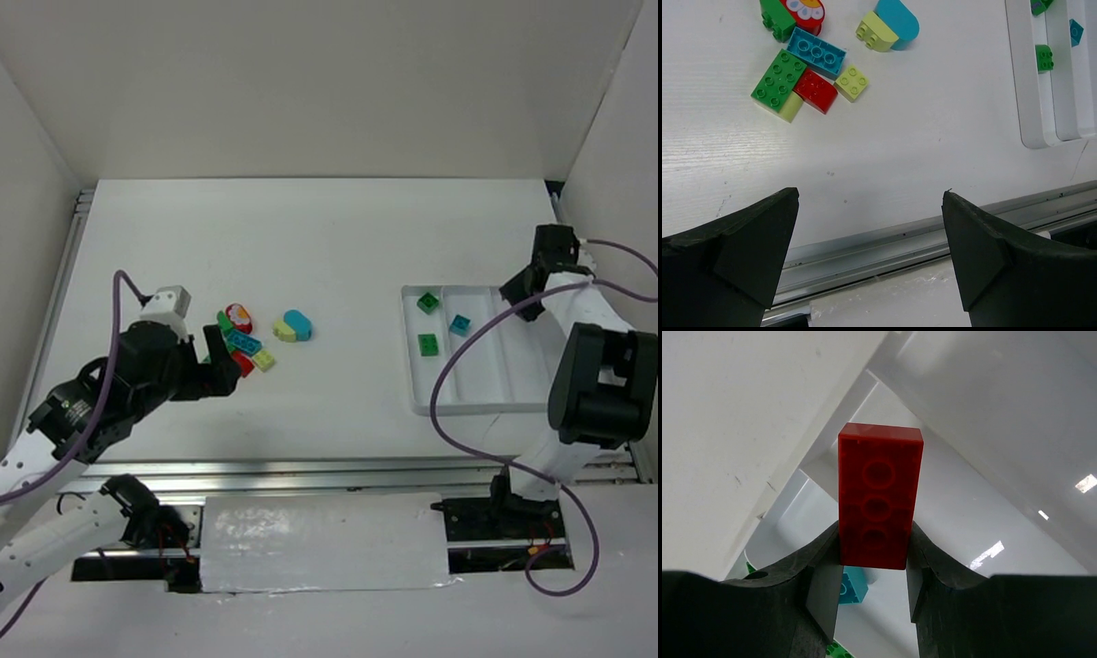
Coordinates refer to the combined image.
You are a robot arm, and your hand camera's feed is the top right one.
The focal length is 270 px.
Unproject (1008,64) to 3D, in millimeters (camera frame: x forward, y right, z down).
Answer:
(431, 211, -165)

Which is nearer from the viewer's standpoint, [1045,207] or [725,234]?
[725,234]

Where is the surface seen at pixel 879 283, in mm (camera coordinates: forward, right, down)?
(355, 1, 156)

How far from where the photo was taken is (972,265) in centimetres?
10.0

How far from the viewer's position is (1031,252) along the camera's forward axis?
6.4cm

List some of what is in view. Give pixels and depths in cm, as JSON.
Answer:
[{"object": "green plate", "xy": [777, 79], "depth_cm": 28.8}, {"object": "teal brick", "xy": [816, 52], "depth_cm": 31.8}, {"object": "dark green brick", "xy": [777, 20], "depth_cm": 28.5}, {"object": "small red brick", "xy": [815, 90], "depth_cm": 31.1}, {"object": "little yellow-green brick", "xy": [851, 79], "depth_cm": 32.5}]

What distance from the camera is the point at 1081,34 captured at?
449 millimetres

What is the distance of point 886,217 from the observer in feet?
1.189

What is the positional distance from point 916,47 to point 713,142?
0.941 feet

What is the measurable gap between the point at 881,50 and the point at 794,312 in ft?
1.139

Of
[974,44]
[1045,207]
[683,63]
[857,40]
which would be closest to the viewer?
[683,63]

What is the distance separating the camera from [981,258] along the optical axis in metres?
0.092

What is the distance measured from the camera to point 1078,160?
19.24 inches

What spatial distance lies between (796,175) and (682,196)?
0.119m

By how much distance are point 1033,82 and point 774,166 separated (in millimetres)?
391

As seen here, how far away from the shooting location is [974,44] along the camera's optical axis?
0.408 meters

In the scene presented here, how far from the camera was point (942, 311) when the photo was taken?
0.387 meters
